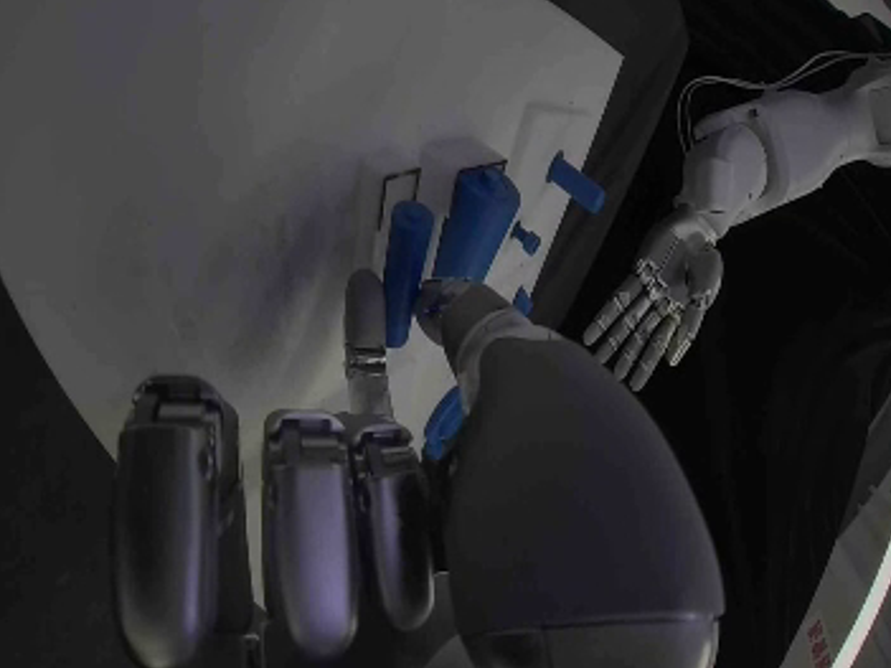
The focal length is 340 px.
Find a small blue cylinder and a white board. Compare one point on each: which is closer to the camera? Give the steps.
Small blue cylinder: at (486, 201), depth ≈ 13.2 cm
White board: at (168, 123), depth ≈ 5.9 cm
Compare the depths: 5.9 < 13.2
Closer: white board
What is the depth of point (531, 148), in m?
0.191
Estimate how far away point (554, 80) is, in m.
0.176
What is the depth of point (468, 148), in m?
0.143
